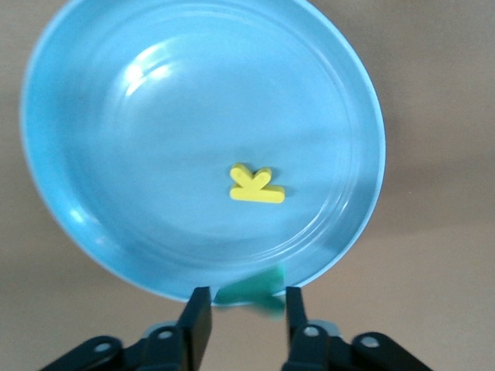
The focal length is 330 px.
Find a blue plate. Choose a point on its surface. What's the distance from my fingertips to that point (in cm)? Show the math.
Where the fingertips would meet: pixel (247, 305), depth ≈ 16.4 cm
Blue plate: pixel (120, 99), depth ≈ 18.4 cm
Ahead = object depth - fingertip depth = 18.4 - 16.4 = 2.0 cm
Right of the fingertips ≈ -7.2 cm
Down from the fingertips ≈ -10.7 cm
Distance = √(ahead² + right² + down²) = √(2.0² + (-7.2)² + (-10.7)²) = 13.1 cm
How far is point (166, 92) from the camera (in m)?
0.183
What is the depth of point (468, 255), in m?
0.226
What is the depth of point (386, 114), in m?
0.189
